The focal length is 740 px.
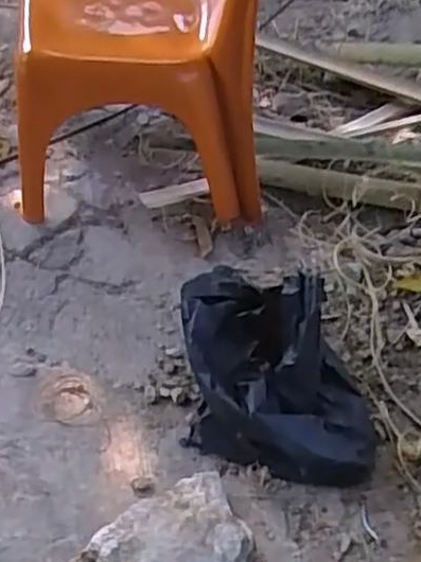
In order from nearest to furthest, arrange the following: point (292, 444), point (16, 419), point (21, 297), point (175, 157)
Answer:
point (292, 444) → point (16, 419) → point (21, 297) → point (175, 157)

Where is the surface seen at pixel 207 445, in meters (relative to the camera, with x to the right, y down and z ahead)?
(-0.004, 0.163, 0.731)

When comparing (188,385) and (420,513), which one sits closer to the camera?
(420,513)

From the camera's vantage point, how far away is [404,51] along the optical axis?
43.85 inches

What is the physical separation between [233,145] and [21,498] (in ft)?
1.58

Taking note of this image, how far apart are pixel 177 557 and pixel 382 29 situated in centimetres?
94.5

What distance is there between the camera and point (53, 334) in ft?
2.71

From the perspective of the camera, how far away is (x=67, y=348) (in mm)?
813

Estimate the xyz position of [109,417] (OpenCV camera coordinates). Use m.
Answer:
(-0.104, 0.140, 0.751)

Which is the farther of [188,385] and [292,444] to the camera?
[188,385]

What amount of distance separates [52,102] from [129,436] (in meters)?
0.41

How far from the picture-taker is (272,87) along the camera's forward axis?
1.11 meters

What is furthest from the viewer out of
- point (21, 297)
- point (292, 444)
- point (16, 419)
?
point (21, 297)

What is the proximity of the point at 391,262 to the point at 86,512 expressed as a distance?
446 mm

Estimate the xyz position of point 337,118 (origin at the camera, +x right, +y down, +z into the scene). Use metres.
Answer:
(0.181, -0.234, 1.082)

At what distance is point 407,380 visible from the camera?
2.598ft

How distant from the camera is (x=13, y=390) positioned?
2.521 ft

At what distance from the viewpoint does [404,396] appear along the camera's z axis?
2.565 ft

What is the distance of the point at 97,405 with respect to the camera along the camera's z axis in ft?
2.49

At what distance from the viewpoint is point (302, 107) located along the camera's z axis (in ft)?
3.56

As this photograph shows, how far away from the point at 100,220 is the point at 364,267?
0.34m

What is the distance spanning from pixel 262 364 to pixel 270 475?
0.11 meters

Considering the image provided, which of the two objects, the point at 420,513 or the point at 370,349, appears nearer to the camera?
the point at 420,513
